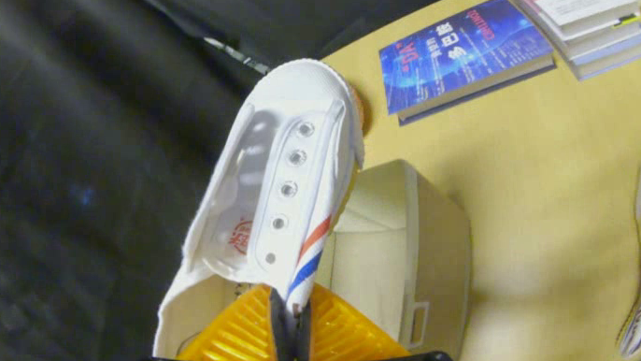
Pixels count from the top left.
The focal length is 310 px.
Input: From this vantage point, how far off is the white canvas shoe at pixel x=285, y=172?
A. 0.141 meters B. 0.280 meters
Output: A.
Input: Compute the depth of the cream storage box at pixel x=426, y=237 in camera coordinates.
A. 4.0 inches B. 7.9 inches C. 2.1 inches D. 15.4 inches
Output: B.
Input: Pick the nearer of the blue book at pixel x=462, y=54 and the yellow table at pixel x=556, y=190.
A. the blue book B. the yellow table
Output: B.
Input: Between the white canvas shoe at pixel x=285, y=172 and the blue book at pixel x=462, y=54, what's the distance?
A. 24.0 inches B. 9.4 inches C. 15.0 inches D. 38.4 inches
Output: C.
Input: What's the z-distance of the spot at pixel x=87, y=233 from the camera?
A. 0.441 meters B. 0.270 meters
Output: A.
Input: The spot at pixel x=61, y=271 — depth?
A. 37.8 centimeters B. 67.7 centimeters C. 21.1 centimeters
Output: A.
